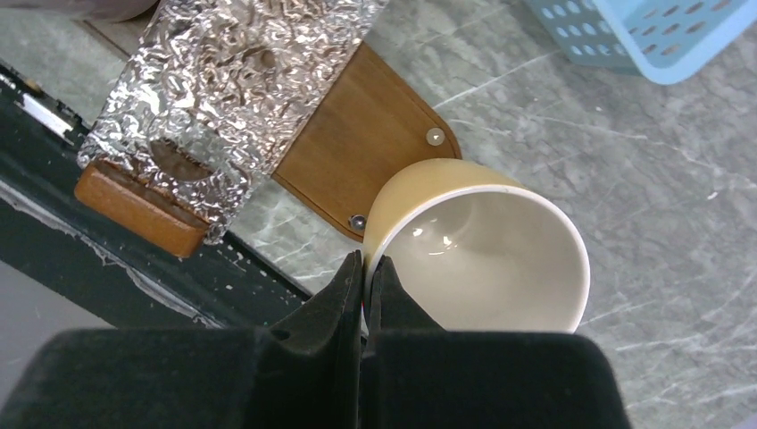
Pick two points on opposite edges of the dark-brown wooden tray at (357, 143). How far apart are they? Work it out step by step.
True span ≈ 10.0 cm
Edges: (311, 208), (417, 95)
Apparent span = √((417 - 311)² + (208 - 95)²) = 155 px
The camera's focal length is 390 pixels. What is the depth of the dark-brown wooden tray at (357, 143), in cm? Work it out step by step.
Distance from the camera = focal length × true span / apparent span = 390 × 10.0 / 155 = 25.2 cm
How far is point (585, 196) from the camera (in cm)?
30.1
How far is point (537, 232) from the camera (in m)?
0.153
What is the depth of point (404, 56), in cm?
25.5
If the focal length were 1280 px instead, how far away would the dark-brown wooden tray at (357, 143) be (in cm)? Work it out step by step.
Distance from the camera = focal length × true span / apparent span = 1280 × 10.0 / 155 = 82.6 cm
